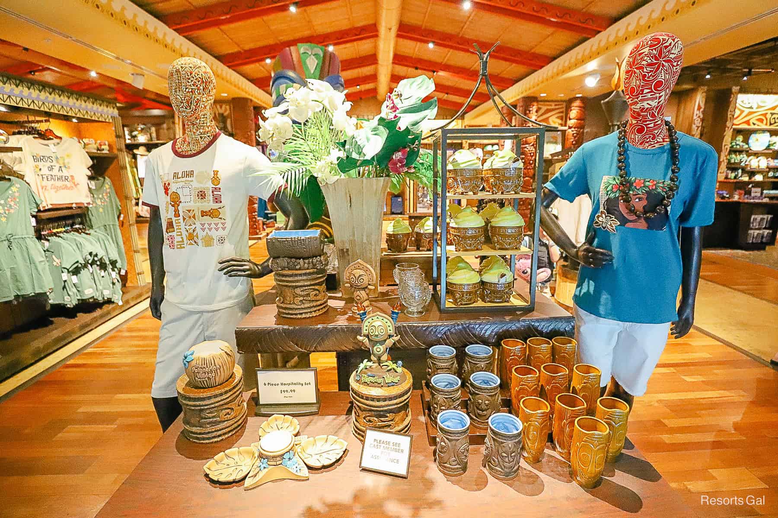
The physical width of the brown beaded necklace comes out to 0.2 m.
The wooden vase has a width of 0.2 m.
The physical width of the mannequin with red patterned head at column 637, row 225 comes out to 0.5 m.
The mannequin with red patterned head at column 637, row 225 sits 1.7 m from the camera.
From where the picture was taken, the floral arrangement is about 1.6 m away.
